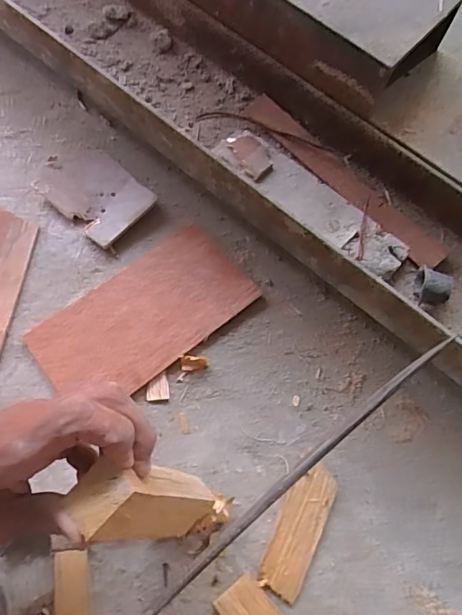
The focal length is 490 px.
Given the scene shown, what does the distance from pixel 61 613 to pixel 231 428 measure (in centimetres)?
18.2

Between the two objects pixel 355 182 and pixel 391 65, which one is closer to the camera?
pixel 391 65

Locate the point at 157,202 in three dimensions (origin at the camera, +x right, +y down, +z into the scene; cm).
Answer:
(-7.3, -10.5, 48.9)

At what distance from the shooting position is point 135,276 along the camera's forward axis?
1.503ft

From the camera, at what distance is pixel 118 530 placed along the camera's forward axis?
0.266 meters

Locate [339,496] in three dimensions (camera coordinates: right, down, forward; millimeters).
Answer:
(90, 157, 407)

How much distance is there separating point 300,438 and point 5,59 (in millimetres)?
519

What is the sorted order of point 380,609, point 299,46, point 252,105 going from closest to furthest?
point 380,609 < point 299,46 < point 252,105

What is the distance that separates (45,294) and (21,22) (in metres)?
0.262

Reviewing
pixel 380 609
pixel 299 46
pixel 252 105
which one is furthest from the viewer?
pixel 252 105

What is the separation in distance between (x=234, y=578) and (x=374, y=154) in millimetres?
377

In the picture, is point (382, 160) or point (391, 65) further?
point (382, 160)

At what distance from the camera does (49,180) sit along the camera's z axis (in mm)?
493

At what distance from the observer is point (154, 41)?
0.506 metres

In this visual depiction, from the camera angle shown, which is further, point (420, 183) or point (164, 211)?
point (164, 211)

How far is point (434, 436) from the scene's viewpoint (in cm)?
42.6

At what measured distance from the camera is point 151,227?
482 mm

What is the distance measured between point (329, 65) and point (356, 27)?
3.6 cm

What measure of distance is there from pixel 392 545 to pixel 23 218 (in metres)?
0.439

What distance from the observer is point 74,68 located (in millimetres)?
460

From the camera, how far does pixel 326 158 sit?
1.510 ft

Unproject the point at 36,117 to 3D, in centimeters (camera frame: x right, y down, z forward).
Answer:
(-20.9, -20.4, 52.7)

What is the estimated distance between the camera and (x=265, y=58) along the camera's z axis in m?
0.455
